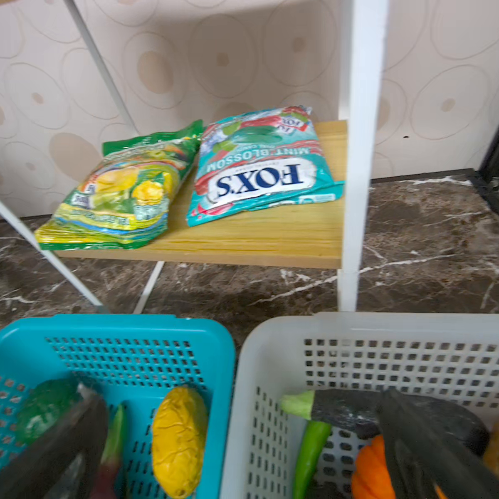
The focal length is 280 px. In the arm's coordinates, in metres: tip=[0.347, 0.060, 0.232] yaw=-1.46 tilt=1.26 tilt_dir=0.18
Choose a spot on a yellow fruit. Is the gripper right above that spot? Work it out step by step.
Yellow fruit: at (181, 418)
Where the gripper would land: (287, 486)
Error right in the picture ≈ -0.088 m
Error up in the picture ≈ 0.045 m
Picture right, in the arm's axes = (cos(yaw), sin(yaw)) = (cos(-1.46), sin(-1.46)) = (0.111, -0.994)
Picture up, in the arm's axes = (-sin(yaw), cos(yaw)) = (0.994, 0.111)
Move = error right × picture right + error up × picture up = -0.088 × (0.111, -0.994) + 0.045 × (0.994, 0.111) = (0.035, 0.092) m
Target = tip + move = (0.347, 0.060) + (0.035, 0.092) = (0.382, 0.152) m
Distance to move = √(0.035² + 0.092²) = 0.098 m
Lined up (within 0.02 m)? 0.098 ≥ 0.02, so no
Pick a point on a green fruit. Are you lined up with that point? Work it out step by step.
Green fruit: at (53, 397)
Where the gripper would land: (287, 486)
Error right in the picture ≈ -0.220 m
Error up in the picture ≈ 0.067 m
Picture right, in the arm's axes = (cos(yaw), sin(yaw)) = (cos(-1.46), sin(-1.46)) = (0.111, -0.994)
Picture up, in the arm's axes = (-sin(yaw), cos(yaw)) = (0.994, 0.111)
Move = error right × picture right + error up × picture up = -0.220 × (0.111, -0.994) + 0.067 × (0.994, 0.111) = (0.042, 0.226) m
Target = tip + move = (0.347, 0.060) + (0.042, 0.226) = (0.389, 0.286) m
Distance to move = √(0.042² + 0.226²) = 0.230 m
Lined up (within 0.02 m)? 0.230 ≥ 0.02, so no
